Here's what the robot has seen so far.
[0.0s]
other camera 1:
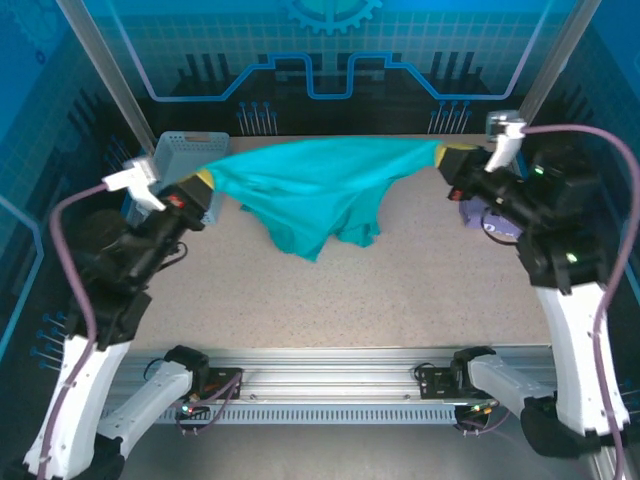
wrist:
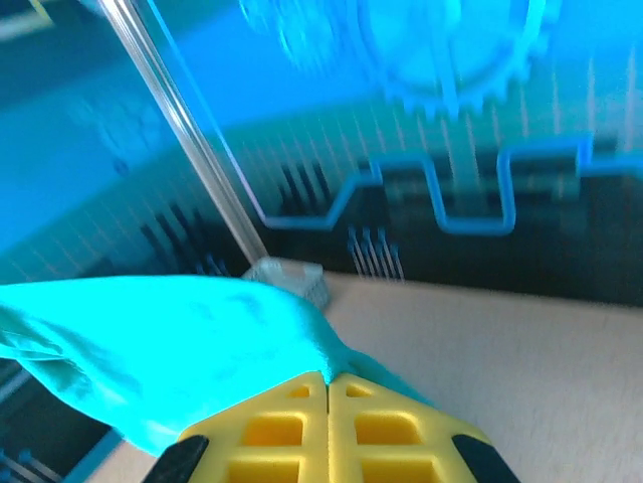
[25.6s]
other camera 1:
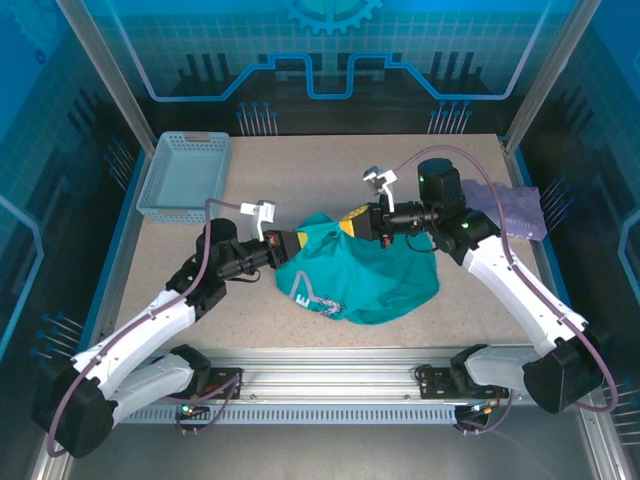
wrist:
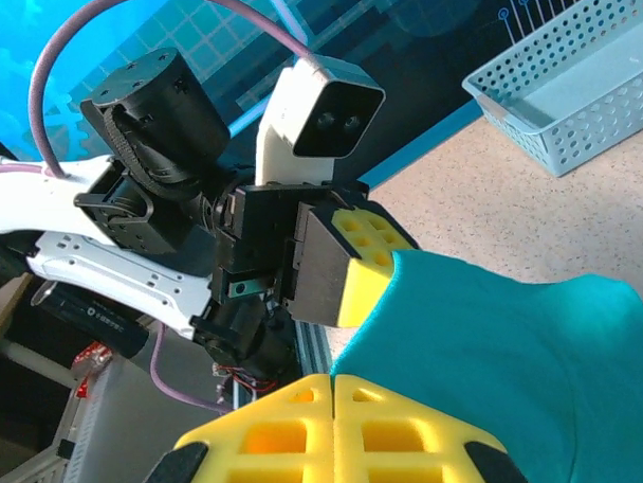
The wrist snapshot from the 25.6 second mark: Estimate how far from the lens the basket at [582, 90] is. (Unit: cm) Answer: 57.0
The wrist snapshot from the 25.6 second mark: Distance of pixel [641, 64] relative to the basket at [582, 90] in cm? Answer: 7.0
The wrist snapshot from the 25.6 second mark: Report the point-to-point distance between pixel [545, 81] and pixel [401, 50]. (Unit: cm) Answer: 22.7
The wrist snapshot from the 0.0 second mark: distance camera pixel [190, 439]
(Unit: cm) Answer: 6.3
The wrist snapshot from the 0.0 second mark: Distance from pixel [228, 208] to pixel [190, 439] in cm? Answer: 98.6
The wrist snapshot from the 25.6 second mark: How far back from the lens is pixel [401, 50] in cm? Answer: 67.1
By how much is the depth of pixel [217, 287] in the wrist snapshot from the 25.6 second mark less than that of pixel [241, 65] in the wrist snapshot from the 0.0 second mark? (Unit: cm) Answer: 52.0
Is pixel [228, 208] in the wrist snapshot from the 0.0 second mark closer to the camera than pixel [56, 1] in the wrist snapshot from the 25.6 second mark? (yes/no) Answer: no
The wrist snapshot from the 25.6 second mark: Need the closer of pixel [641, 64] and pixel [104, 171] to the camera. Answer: pixel [104, 171]
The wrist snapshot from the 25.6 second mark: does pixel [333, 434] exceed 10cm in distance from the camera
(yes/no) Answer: no
